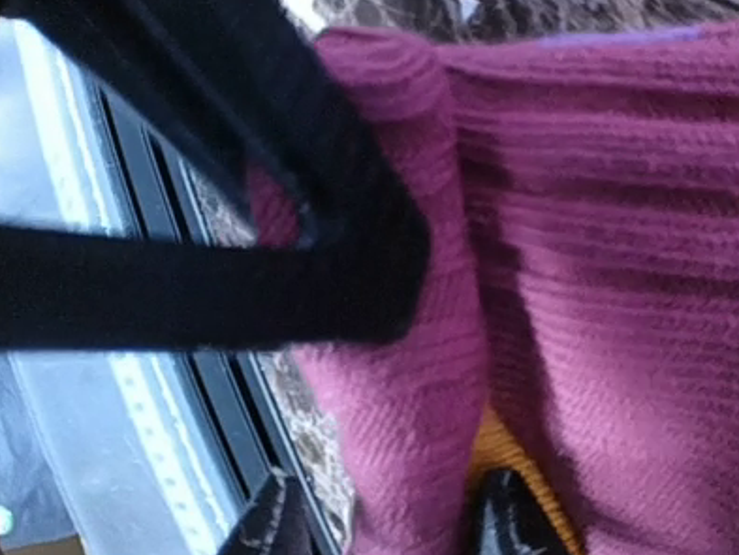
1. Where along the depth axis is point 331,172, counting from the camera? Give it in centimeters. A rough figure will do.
That's 6 cm.
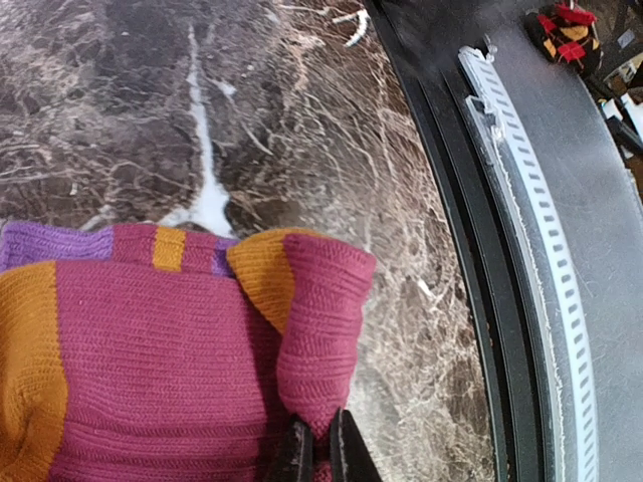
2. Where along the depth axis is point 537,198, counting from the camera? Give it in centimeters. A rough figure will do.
That's 21 cm.
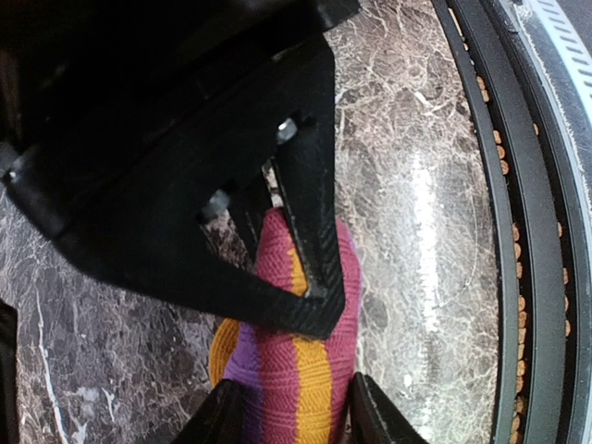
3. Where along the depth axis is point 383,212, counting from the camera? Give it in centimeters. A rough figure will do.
That's 13 cm.
